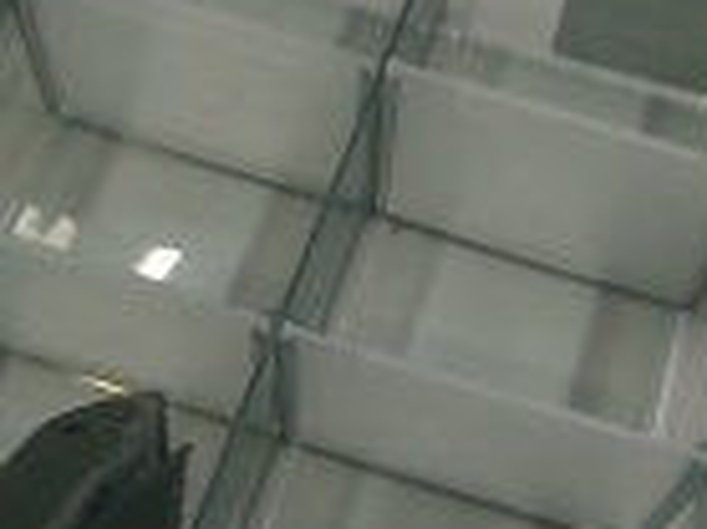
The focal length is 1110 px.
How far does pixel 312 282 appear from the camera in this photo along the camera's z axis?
0.564ft

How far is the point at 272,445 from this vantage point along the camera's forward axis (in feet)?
0.584

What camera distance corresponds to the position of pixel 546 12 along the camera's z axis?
0.219 metres

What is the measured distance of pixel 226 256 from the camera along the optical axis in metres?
0.208

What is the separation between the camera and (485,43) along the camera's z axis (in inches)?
9.18

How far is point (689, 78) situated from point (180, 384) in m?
0.115

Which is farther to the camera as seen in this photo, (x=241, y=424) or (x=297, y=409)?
(x=297, y=409)

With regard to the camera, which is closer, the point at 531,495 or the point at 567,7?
the point at 531,495

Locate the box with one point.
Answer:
[114,256]

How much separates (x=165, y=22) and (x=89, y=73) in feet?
0.085

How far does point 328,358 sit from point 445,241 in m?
0.060

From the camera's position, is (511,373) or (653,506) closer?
(653,506)

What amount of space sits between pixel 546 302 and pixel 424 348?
2.5 centimetres

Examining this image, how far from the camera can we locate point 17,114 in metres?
0.219

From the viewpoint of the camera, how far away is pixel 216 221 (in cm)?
21.1

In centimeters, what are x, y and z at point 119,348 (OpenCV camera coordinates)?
(-3.7, 1.4, 18.0)

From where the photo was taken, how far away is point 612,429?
148 mm

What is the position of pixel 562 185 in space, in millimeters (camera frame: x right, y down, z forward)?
(35, -13, 186)
